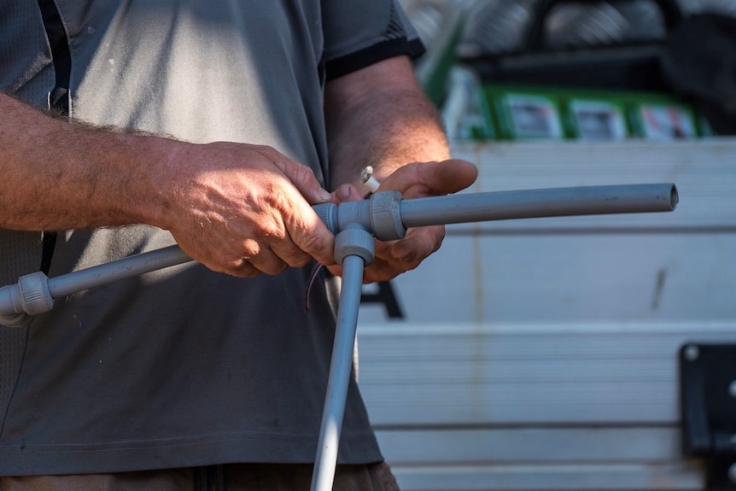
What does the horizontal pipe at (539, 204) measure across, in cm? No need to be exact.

2 cm

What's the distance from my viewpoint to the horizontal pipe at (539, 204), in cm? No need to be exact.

112 cm

